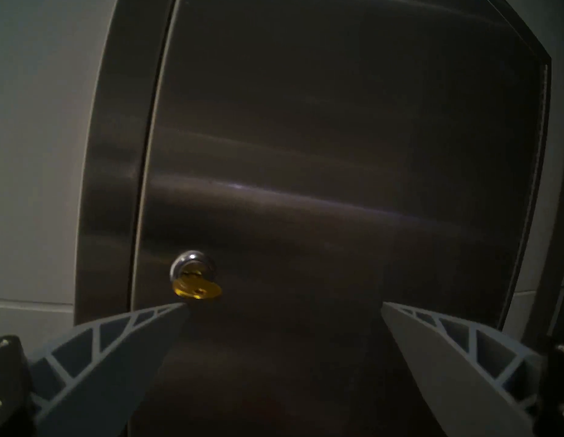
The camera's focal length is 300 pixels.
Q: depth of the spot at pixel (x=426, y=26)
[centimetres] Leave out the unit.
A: 19.2
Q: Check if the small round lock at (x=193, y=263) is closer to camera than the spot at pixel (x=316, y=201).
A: Yes
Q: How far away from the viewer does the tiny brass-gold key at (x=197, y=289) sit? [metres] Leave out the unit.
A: 0.139
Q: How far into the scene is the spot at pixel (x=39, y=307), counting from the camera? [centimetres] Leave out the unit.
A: 12.5
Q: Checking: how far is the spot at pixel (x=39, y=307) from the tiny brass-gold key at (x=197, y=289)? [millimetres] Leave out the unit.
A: 78
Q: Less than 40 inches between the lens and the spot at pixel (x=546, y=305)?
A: Yes
